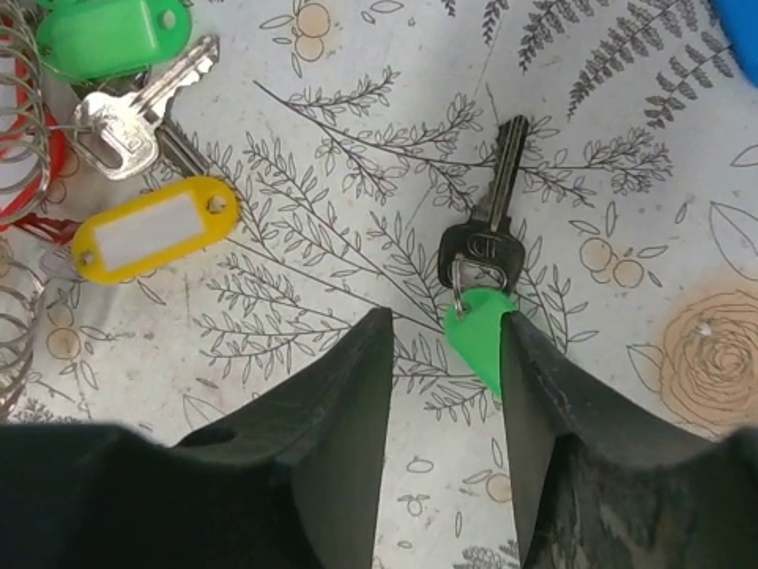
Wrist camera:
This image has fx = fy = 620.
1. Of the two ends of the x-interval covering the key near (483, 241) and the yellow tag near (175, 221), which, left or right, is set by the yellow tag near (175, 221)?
left
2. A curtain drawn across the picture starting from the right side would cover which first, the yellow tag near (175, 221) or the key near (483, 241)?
the key
